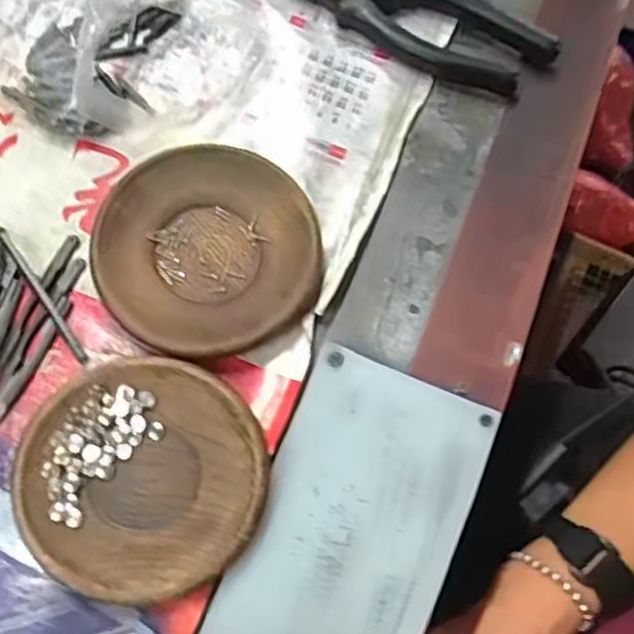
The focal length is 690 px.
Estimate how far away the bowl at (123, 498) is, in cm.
32.5
